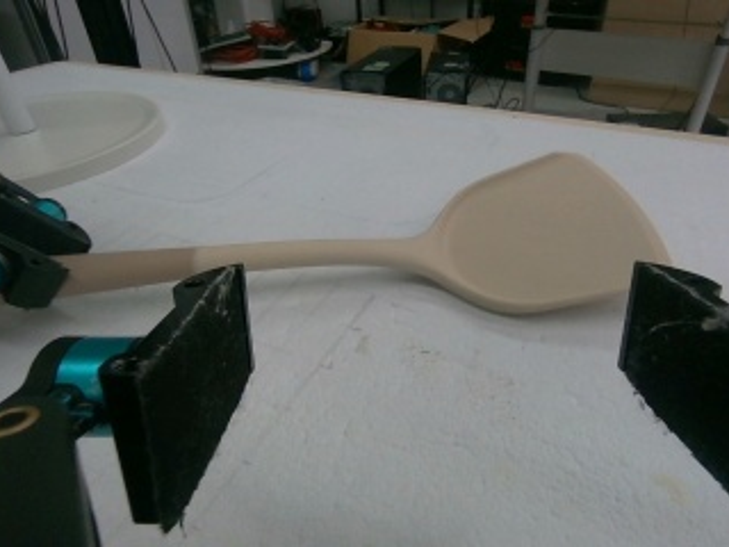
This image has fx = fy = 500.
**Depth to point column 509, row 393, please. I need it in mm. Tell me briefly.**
Seen from the camera, point column 509, row 393 lies at a depth of 179 mm.

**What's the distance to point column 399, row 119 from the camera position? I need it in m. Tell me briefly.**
Point column 399, row 119 sits 0.417 m from the camera.

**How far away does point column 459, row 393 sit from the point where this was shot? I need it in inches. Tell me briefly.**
Point column 459, row 393 lies at roughly 7.1 in from the camera.

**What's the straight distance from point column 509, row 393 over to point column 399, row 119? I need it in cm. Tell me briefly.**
The distance separating point column 509, row 393 and point column 399, row 119 is roughly 29.5 cm.

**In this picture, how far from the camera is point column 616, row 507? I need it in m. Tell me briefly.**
Measured from the camera, point column 616, row 507 is 0.143 m away.

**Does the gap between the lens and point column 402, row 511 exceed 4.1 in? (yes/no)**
yes

